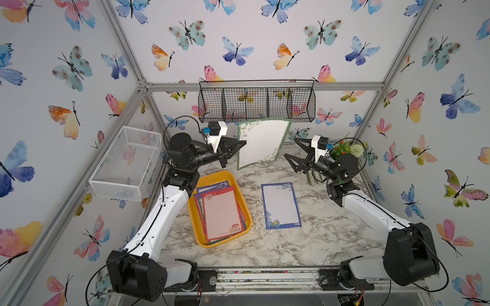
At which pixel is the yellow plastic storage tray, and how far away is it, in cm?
(222, 176), 99.9 cm
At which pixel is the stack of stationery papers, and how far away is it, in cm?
(218, 206), 129.5 cm
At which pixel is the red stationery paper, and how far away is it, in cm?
(219, 205), 130.1 cm
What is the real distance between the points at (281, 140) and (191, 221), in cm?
52.9
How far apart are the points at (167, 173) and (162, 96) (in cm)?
63.7
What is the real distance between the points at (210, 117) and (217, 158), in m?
0.477
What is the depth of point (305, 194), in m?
1.005
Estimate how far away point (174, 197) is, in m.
0.491
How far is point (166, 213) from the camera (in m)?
0.463
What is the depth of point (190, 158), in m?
0.541
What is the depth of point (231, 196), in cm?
98.5
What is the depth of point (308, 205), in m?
0.963
